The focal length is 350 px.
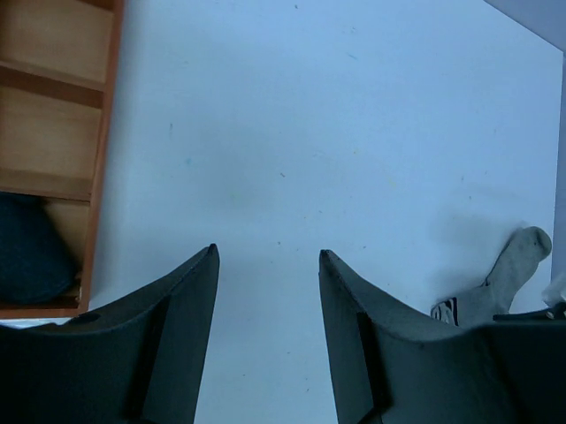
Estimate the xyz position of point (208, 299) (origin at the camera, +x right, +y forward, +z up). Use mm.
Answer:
(-28, 131, -32)

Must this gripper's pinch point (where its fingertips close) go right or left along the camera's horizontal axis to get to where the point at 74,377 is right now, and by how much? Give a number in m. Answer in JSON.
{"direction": "left", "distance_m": 0.027}

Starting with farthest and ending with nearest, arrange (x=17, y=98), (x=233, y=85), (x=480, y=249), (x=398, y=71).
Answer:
(x=480, y=249) → (x=398, y=71) → (x=233, y=85) → (x=17, y=98)

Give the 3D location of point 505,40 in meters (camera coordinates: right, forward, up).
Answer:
(0.382, 0.584, 0.297)

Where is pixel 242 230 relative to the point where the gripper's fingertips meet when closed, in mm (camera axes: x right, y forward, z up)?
(-35, 216, 1)

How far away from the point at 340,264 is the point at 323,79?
341 millimetres

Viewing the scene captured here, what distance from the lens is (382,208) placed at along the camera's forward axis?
0.46 meters

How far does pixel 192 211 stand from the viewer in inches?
13.37

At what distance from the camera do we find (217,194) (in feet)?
1.15

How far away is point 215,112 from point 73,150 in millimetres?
133

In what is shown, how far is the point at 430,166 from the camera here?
0.50m

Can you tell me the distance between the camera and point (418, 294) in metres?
0.49

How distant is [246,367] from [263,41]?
13.89 inches

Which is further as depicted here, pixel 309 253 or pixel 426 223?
pixel 426 223

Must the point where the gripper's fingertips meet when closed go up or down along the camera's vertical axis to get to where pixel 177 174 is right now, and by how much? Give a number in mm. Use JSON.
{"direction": "up", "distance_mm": 56}

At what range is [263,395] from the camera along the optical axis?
378 mm

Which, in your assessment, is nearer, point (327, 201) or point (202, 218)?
point (202, 218)

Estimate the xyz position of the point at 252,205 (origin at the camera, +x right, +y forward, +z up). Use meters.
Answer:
(-0.031, 0.370, 0.009)

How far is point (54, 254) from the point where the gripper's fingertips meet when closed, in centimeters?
19.2

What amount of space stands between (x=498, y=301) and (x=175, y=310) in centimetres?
62.2

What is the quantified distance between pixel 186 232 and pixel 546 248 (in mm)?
611

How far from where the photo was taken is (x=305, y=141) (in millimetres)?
400

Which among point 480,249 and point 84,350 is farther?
point 480,249

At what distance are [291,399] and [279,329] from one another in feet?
0.28

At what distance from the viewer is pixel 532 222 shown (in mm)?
630

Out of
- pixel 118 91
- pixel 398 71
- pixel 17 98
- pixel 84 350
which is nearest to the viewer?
pixel 84 350

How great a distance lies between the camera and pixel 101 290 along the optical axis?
30.2 cm
